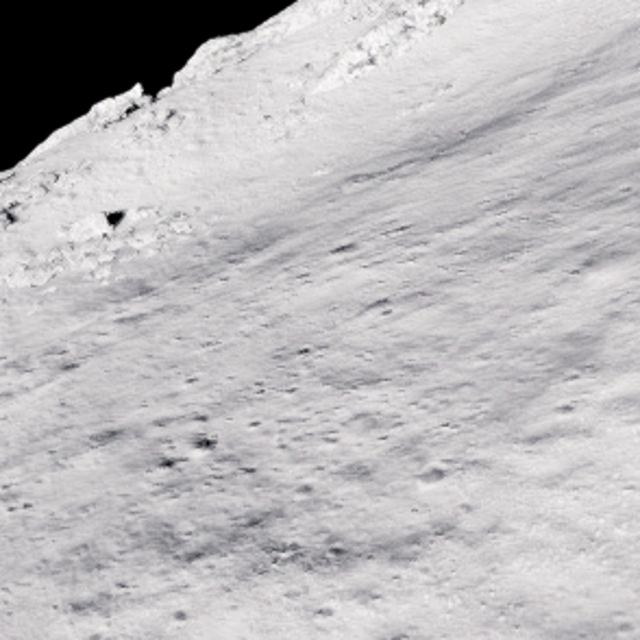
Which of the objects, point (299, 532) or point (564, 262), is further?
point (564, 262)

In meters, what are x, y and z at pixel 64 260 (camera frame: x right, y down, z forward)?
(-13.76, -3.28, 37.76)

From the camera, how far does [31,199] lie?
1858 inches

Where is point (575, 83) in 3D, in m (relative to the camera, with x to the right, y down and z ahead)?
(11.57, -10.71, 31.27)

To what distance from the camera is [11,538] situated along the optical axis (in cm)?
1675

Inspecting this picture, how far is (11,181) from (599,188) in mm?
45216

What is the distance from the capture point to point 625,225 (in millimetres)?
16769

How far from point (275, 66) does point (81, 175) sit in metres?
17.2

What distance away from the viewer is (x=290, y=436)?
620 inches

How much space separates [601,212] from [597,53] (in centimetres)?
2016

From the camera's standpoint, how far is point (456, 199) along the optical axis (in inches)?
937

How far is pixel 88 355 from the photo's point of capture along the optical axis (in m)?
26.9

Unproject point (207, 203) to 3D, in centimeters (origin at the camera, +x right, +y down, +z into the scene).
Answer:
(-628, -660, 3925)

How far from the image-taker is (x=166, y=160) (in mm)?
46062

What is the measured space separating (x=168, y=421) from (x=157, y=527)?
436 cm

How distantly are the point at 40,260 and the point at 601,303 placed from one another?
32.9 metres

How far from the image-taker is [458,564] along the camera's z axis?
424 inches

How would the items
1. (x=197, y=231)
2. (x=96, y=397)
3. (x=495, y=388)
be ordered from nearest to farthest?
(x=495, y=388) < (x=96, y=397) < (x=197, y=231)

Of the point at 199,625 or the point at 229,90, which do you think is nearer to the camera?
the point at 199,625

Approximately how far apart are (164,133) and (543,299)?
39262mm

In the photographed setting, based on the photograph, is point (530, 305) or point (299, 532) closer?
point (299, 532)

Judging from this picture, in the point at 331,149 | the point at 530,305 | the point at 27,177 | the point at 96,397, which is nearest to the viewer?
the point at 530,305

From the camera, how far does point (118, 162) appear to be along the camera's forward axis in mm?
47903
